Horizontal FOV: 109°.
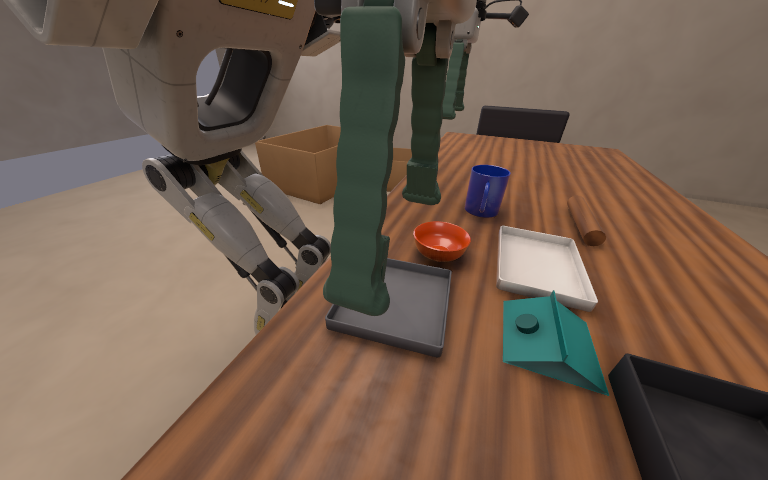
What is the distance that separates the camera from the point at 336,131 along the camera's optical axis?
3.263 m

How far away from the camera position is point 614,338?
430 millimetres

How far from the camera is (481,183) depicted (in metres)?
0.716

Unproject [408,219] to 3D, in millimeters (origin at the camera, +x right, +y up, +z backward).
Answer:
(66, 56, -743)

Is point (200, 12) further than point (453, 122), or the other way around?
point (453, 122)

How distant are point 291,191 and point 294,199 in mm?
91

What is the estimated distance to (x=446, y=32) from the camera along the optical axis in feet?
0.498

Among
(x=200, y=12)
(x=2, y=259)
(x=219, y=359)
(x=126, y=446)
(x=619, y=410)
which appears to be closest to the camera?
(x=619, y=410)

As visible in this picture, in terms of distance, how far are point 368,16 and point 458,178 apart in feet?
3.256

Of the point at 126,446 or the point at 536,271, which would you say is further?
the point at 126,446

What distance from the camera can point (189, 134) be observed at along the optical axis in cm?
63.2

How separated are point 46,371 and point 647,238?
2.154 metres

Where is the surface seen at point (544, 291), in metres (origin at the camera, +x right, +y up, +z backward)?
(0.283, -0.091, -0.483)

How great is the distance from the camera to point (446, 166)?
114.7cm

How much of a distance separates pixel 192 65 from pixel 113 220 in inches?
94.29

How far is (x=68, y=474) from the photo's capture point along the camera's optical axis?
2.768ft

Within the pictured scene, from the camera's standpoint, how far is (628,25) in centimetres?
243.5

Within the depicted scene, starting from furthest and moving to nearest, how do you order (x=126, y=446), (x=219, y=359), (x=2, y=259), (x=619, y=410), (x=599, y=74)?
(x=599, y=74), (x=2, y=259), (x=219, y=359), (x=126, y=446), (x=619, y=410)

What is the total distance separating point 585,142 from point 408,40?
12.241 feet

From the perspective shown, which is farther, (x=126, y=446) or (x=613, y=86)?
(x=613, y=86)

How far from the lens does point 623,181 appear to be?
105.3cm

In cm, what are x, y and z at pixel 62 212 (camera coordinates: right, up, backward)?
(-262.2, 22.4, -223.2)

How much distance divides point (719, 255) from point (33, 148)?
6.015 metres
